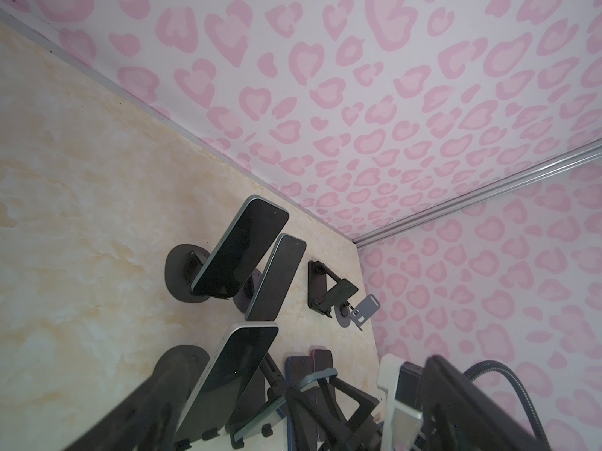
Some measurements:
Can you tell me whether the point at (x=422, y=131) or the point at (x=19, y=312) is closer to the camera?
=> point at (x=19, y=312)
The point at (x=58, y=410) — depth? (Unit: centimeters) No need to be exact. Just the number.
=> 23
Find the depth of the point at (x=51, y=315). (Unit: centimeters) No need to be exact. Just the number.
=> 25
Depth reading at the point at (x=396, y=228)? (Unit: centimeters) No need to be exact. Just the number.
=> 89
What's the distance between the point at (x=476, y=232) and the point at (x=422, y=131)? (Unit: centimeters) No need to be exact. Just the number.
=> 39
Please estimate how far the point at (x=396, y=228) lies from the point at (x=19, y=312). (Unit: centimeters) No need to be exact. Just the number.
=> 89
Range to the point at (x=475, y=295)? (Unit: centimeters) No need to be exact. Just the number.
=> 72
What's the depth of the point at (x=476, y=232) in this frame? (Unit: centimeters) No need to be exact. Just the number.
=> 76
